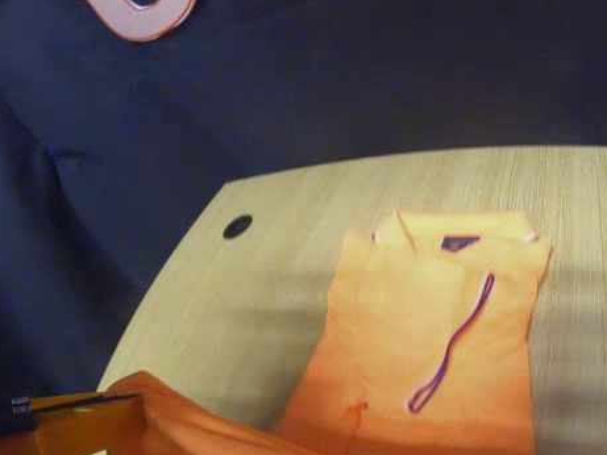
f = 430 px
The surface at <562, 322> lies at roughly 30 cm from the camera.
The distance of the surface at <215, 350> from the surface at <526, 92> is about 52 cm.
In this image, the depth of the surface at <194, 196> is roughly 84 cm.
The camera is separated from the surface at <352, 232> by 54 cm.
